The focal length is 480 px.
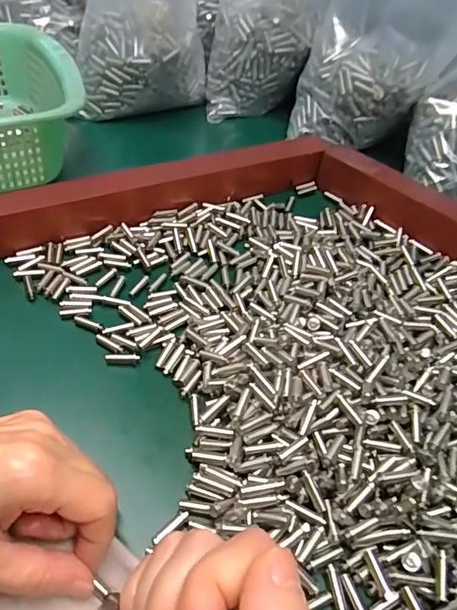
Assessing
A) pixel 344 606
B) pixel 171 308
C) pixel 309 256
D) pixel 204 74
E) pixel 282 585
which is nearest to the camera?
pixel 282 585

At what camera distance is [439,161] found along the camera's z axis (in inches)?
16.45

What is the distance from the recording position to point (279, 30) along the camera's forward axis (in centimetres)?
48.6

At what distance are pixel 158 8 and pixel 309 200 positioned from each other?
0.880 ft

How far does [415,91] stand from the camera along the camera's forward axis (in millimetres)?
439

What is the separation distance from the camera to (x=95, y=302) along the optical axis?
332 mm

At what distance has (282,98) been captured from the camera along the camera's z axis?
0.541 m

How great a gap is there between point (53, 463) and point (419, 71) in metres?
0.442

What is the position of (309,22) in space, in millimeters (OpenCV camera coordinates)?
(81, -285, 493)

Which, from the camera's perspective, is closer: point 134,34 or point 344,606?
point 344,606

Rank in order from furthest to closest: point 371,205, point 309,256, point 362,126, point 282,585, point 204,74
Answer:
point 204,74 → point 362,126 → point 371,205 → point 309,256 → point 282,585

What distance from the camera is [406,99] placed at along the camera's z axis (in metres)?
0.442

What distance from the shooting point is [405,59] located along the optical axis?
444mm

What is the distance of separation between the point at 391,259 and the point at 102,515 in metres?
0.289

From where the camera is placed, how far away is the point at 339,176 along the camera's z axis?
436 mm

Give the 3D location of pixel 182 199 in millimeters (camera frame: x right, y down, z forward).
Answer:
(-39, -88, 398)

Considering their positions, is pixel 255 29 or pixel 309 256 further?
pixel 255 29

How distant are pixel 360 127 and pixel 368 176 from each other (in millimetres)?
77

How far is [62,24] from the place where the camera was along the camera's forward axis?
49.5cm

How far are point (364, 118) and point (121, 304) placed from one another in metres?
0.296

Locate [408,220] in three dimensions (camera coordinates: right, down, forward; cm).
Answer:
(14.9, -7.0, 41.0)

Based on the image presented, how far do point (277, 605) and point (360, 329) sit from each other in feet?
0.707

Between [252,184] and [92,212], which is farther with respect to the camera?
[252,184]
